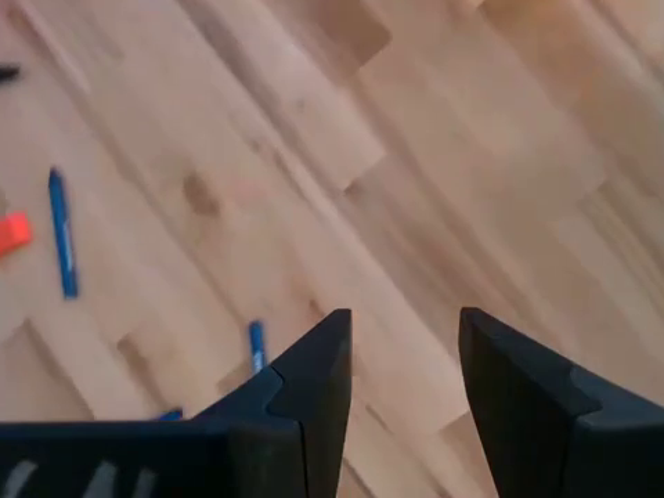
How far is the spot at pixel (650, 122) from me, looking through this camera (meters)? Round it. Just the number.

0.22

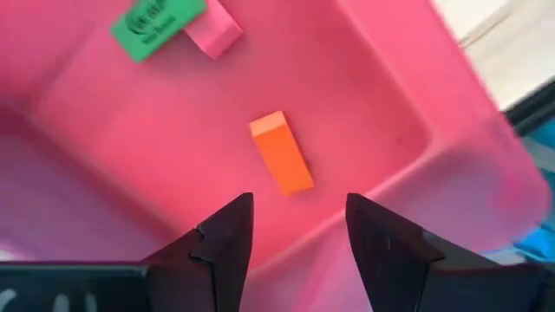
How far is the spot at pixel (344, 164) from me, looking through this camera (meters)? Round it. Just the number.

0.17

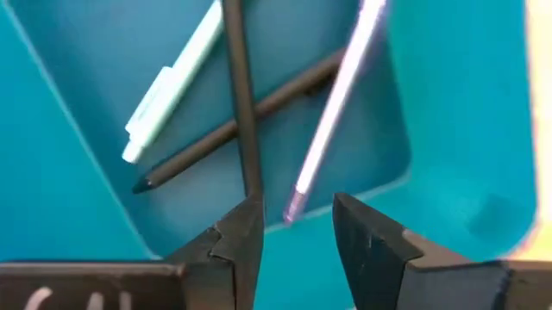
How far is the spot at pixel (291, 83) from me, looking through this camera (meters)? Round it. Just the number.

0.14

